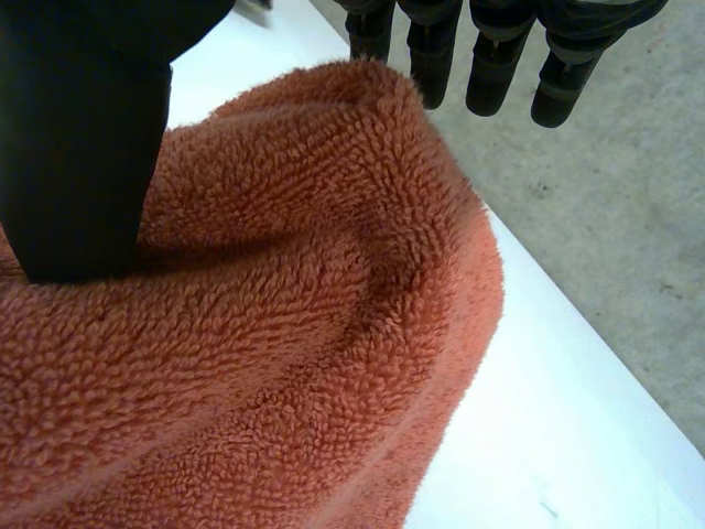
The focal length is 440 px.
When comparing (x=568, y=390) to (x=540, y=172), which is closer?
(x=568, y=390)

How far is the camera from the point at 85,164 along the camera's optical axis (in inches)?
2.60

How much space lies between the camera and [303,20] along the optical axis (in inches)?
26.03

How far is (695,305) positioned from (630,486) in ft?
0.932

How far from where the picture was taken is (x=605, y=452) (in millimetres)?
407

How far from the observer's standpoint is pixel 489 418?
1.073 ft

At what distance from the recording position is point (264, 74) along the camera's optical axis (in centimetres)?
45.1

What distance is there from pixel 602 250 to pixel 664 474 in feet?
0.914

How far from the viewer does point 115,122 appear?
0.065m

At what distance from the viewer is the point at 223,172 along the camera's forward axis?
7.8 centimetres

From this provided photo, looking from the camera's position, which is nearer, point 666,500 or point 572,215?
point 666,500

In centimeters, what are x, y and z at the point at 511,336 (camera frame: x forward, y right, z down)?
(43.4, 16.3, 7.6)

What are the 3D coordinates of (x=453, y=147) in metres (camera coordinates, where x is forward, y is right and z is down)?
(0.683, 0.165, -0.179)

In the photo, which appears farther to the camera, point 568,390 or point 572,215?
point 572,215

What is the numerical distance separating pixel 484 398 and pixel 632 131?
42.9 cm

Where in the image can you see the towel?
[310,332]

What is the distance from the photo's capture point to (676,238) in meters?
0.547
